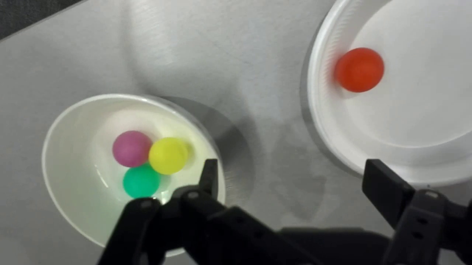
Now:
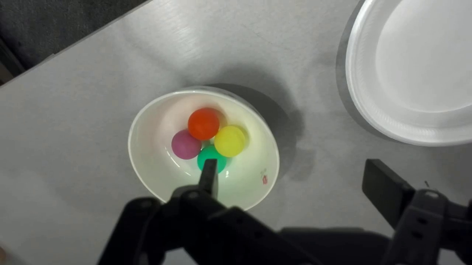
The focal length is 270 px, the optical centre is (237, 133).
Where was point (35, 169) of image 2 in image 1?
out of view
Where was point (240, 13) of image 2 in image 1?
[196, 17]
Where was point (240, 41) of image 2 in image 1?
[194, 49]
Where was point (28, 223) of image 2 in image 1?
out of view
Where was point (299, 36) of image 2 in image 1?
[260, 49]
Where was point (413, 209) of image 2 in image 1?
on the gripper
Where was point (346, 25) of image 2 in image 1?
[311, 41]
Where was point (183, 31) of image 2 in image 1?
[130, 32]
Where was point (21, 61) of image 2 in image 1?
out of view
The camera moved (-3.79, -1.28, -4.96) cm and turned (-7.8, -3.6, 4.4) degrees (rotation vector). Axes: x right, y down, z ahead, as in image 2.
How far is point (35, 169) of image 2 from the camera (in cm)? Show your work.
Match in image 1: out of view, so can't triangulate
Estimated depth ≈ 46.9 cm
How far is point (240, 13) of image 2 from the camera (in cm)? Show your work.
Match in image 1: (196, 17)
Lens distortion: small
With the camera's turn undone = (196, 17) rotated by (7.8, 3.6, -4.4) degrees = (200, -25)
Parallax in x = 200 − 240 = -40 px
Pixels from centre = 200 − 237 = -37 px
Depth = (focal length × move right − pixels from centre × move ahead) ÷ parallax = (270 × (-3.79) − (-37) × (-4.96)) ÷ (-40) = (-1023.3 − 183.52) ÷ (-40) = -1206.82 ÷ (-40) = 30.2 cm
